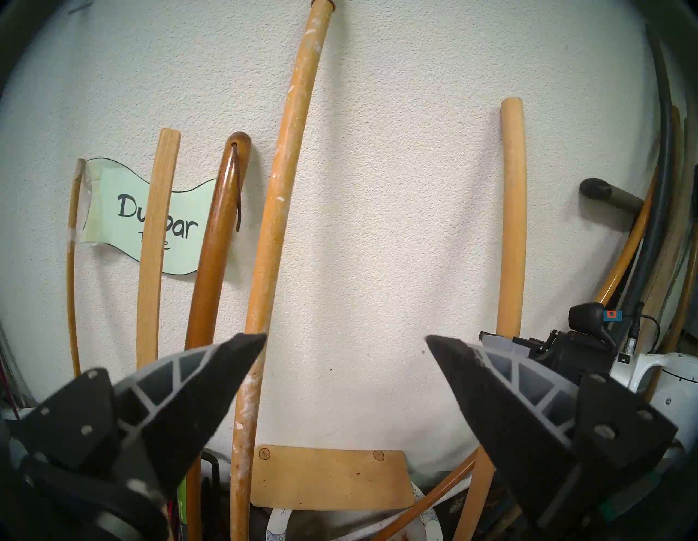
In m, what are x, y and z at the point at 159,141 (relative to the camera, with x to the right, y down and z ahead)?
(-0.184, -0.126, 0.232)

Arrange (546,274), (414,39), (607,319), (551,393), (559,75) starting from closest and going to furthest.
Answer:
(551,393)
(607,319)
(414,39)
(559,75)
(546,274)

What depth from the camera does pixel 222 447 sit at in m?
0.572

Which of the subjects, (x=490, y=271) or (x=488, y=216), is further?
(x=490, y=271)

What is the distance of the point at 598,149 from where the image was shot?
14.80 inches

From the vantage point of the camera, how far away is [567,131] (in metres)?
0.362

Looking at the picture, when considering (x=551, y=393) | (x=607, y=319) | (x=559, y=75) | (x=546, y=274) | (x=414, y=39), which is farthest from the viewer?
(x=546, y=274)

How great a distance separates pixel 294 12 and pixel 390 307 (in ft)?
1.470

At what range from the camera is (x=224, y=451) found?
582mm

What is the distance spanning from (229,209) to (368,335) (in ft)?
1.014

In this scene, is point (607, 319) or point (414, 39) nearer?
point (607, 319)

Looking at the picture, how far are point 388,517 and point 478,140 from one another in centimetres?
83.5

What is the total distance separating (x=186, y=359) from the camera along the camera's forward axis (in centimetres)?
7.7

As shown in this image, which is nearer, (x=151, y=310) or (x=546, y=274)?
(x=151, y=310)

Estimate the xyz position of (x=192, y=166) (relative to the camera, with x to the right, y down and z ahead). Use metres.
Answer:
(-0.210, -0.139, 0.337)

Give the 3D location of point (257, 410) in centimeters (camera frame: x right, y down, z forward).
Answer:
(-9.3, 14.6, 26.1)

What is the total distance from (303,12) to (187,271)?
15.16 inches

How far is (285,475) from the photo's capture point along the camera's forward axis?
51.8 cm

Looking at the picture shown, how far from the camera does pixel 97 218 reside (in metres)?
0.337

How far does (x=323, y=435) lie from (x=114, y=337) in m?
0.478

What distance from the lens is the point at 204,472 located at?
55.2 centimetres

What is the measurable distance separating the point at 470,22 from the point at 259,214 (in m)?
0.400

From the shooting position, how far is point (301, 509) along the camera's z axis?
467 mm
